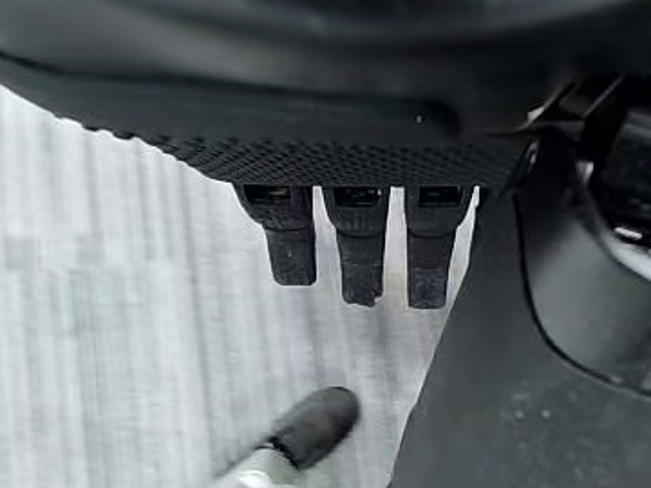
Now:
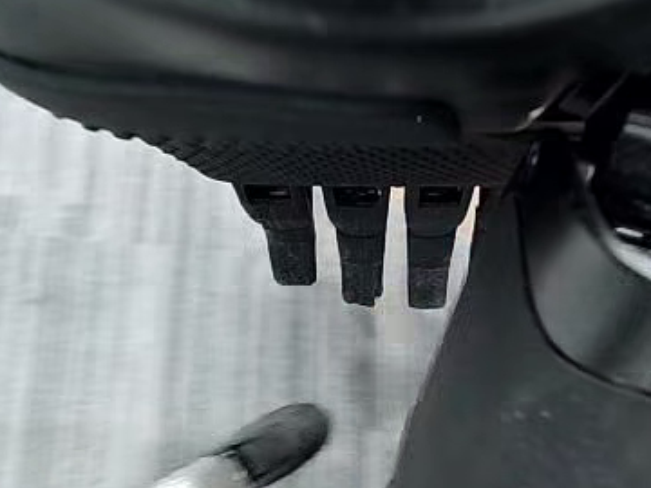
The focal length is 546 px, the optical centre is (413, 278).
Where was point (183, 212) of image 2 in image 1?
[186, 223]
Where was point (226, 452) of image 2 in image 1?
[268, 445]
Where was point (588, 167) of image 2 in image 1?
on the gripper
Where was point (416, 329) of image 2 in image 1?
hidden
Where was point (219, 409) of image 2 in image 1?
[255, 405]
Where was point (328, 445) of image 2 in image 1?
[360, 425]
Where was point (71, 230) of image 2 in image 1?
[87, 259]
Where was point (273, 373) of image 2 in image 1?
[300, 363]
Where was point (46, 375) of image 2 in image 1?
[93, 398]
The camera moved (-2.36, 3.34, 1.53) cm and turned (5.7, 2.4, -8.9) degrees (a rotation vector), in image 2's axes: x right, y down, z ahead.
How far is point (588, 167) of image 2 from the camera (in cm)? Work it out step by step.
In image 1: it moves with the camera, so can't triangulate
Depth by eye ~ 5.7 cm
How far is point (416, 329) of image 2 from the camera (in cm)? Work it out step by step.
In image 1: hidden, so can't triangulate
Depth by eye ~ 66.0 cm
